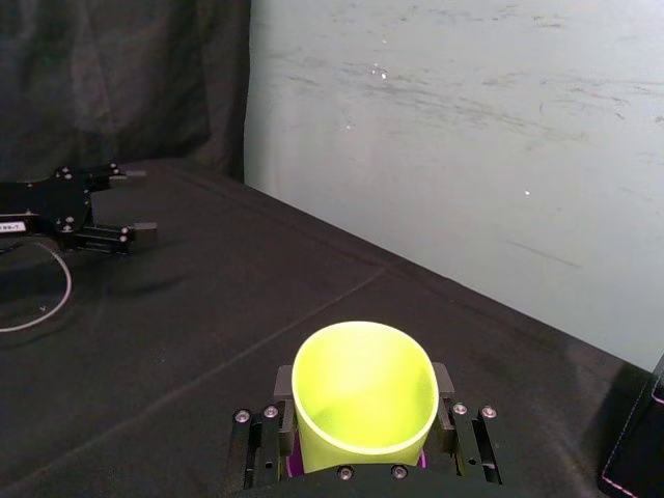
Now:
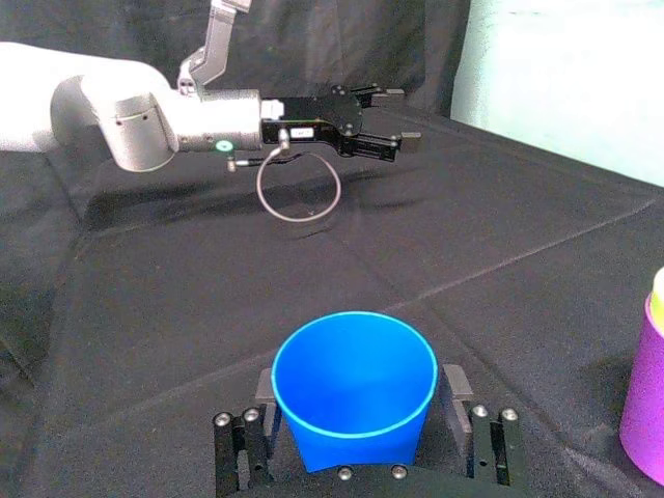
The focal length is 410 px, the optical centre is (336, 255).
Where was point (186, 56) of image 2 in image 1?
out of view
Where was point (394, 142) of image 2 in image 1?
[124, 236]
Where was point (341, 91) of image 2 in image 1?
[67, 175]
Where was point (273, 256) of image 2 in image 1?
out of view
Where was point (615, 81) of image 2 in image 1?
[372, 148]
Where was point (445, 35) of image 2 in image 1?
[227, 94]
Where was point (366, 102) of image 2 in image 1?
[103, 184]
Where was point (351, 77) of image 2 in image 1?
[125, 130]
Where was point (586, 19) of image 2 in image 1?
[345, 94]
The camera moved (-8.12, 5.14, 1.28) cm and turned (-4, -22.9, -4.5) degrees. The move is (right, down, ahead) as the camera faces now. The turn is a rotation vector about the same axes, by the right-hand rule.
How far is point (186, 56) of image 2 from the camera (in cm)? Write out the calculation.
In image 1: out of view, so can't triangulate
Depth ≈ 71.0 cm
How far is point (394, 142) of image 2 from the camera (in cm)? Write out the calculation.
In image 1: (124, 236)
Lens distortion: small
Without the rotation = (124, 236) rotated by (4, 22.9, 4.5) degrees = (306, 202)
Disparity in x = 306 − 394 = -88 px
Pixels from centre = 306 − 336 = -30 px
Depth = (focal length × move right − pixels from centre × move ahead) ÷ disparity = (410 × (-8.12) − (-30) × 1.28) ÷ (-88) = (-3329.2 − (-38.4)) ÷ (-88) = -3290.8 ÷ (-88) = 37.4 cm
